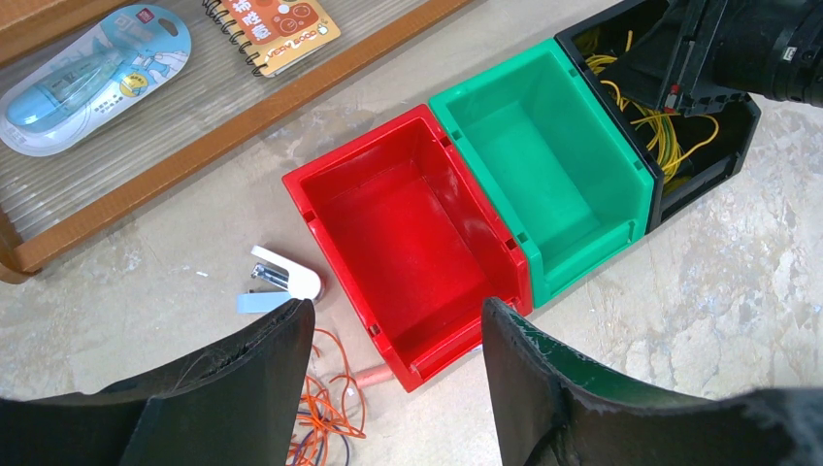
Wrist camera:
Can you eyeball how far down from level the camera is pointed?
~78 deg
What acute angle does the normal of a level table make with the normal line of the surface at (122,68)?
~7 deg
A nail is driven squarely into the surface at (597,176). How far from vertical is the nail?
~89 deg
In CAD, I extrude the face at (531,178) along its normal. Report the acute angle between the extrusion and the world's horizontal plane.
~90 deg
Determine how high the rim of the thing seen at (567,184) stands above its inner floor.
~77 millimetres
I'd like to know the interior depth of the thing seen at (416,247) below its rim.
~77 millimetres
